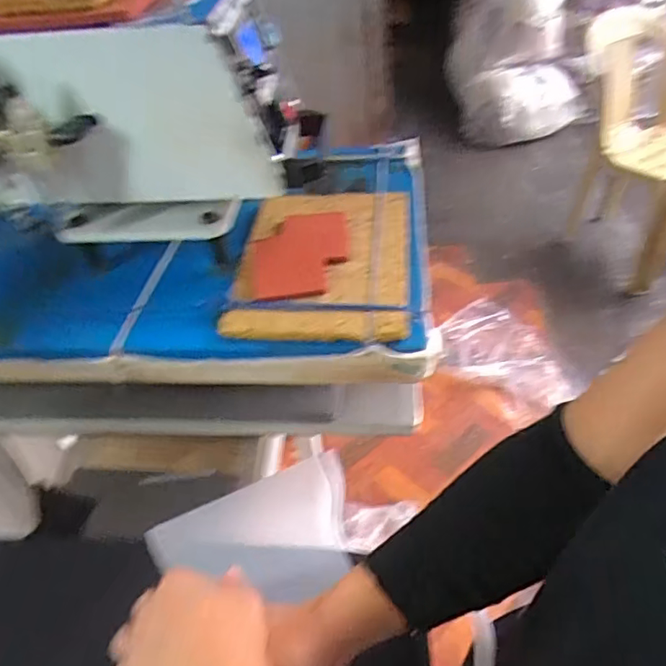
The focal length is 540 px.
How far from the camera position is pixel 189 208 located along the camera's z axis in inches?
22.81

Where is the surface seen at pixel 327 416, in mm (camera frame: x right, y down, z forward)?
(-6, 100, 636)

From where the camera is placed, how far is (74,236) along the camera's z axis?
59.2 centimetres

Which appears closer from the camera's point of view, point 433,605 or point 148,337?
point 433,605

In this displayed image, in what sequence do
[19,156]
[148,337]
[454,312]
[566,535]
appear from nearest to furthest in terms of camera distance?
[566,535] → [19,156] → [148,337] → [454,312]

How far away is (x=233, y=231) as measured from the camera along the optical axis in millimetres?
614

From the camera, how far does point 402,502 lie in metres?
1.52

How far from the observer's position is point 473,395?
5.879 feet

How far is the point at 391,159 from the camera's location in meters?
0.78

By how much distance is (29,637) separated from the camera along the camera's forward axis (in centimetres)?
45.5

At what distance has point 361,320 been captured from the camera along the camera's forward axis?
53.7 cm

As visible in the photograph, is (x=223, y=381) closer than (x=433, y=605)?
No

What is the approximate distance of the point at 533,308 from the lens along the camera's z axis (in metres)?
2.15

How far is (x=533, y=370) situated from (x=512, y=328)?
217 mm

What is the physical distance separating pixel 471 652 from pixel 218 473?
36.0 cm

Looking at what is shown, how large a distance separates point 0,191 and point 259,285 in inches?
10.61

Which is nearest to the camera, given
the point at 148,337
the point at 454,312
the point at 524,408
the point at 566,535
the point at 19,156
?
the point at 566,535

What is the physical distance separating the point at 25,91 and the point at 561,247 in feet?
7.98

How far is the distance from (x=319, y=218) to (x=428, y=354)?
0.801 ft

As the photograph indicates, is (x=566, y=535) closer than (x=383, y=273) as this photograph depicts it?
Yes

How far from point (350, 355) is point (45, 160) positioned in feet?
1.12

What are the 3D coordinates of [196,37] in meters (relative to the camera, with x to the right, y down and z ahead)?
(-0.111, -0.240, 0.435)

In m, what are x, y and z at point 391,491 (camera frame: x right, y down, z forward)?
(0.167, 0.457, 1.540)
